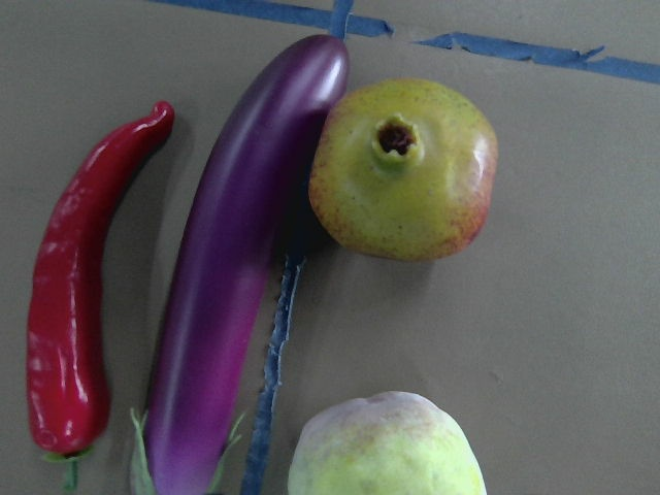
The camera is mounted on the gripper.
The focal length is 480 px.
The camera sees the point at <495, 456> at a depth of 23 cm.
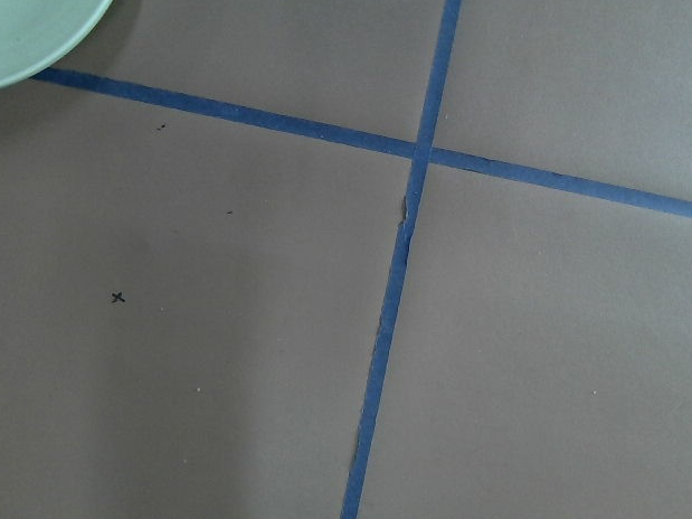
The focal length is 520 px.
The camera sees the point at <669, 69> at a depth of 34 cm.
